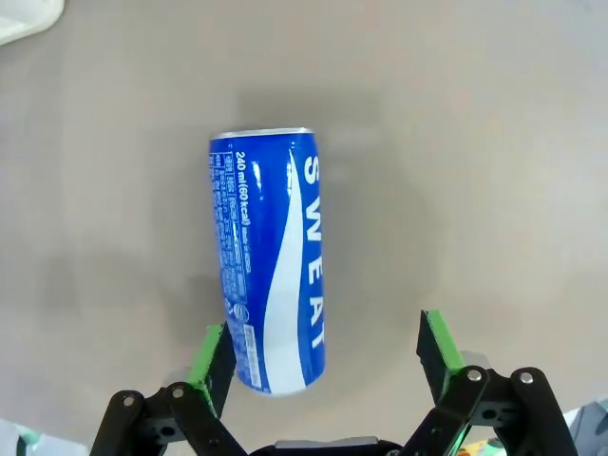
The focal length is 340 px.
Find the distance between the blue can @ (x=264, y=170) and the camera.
Roughly 137 mm.
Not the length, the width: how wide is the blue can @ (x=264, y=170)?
Roughly 47 mm.
